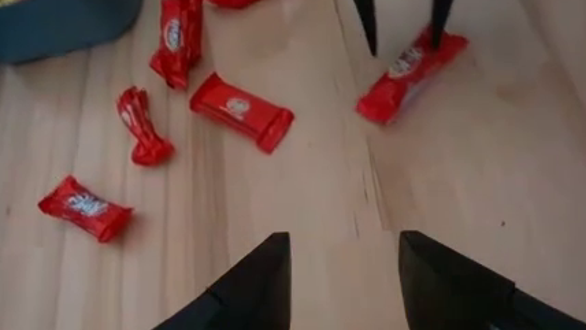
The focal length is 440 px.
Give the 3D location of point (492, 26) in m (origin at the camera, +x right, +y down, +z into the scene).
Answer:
(0.148, -0.102, 0.327)

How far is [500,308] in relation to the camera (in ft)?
0.215

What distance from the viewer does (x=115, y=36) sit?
0.454 metres

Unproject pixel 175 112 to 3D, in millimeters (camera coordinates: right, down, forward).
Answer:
(-101, -45, 385)

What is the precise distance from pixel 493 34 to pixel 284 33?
0.169 m

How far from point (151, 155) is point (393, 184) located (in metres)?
0.191

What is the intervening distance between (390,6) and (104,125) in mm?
273

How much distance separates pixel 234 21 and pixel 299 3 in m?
0.063

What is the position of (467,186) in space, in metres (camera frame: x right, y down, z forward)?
(0.111, 0.014, 0.279)

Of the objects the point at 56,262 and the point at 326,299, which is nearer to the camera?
the point at 326,299

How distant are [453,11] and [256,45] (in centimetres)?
16.5

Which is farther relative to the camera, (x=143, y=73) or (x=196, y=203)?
(x=143, y=73)

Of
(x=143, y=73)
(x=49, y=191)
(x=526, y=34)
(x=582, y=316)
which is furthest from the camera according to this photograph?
(x=143, y=73)

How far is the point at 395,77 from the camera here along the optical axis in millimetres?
318

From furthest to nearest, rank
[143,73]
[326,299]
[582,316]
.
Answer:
1. [143,73]
2. [326,299]
3. [582,316]

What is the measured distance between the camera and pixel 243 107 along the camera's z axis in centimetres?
35.1

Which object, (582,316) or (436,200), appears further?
(436,200)

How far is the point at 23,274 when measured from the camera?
35.6cm

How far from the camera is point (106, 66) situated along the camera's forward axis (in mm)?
444

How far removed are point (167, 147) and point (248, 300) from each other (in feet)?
0.996

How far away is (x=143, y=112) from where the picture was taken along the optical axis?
0.378 metres

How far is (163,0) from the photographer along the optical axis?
0.414 m

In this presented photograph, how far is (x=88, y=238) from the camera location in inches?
13.88
